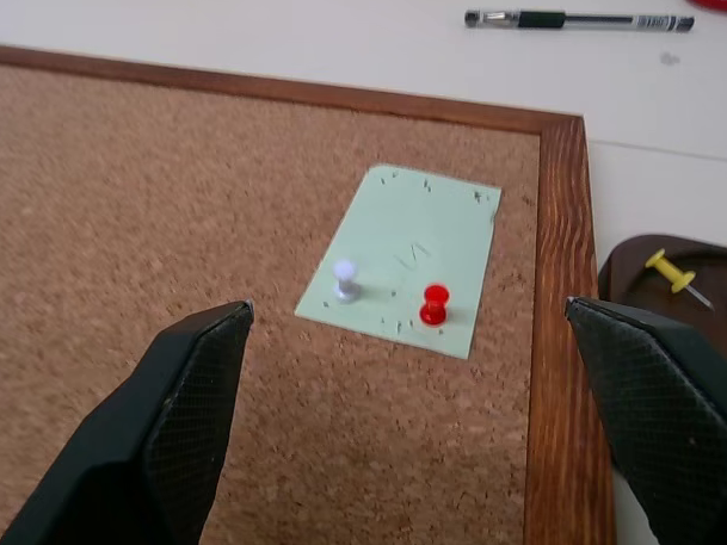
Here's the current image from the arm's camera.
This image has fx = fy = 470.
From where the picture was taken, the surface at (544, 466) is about 4 inches away.
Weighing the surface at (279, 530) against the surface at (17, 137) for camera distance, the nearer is the surface at (279, 530).
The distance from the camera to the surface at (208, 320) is 3 inches.
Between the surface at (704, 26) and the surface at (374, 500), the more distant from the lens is the surface at (704, 26).
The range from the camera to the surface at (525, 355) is 5 inches.
